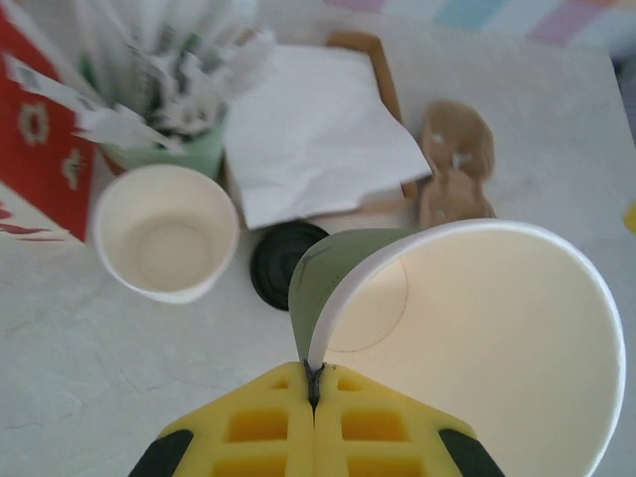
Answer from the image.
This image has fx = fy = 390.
the marble-look table @ 79,397 observed depth:
34.9 centimeters
the point at 205,37 distance to camera:
26.3 centimeters
the napkins @ 318,129 depth value:
43.5 centimeters
more distant: the black lid @ 281,264 or the point at 546,408:
the black lid @ 281,264
viewer distance to the point at 452,180:
47.1 centimeters
the point at 531,379 vs the point at 95,24 closest:
the point at 531,379
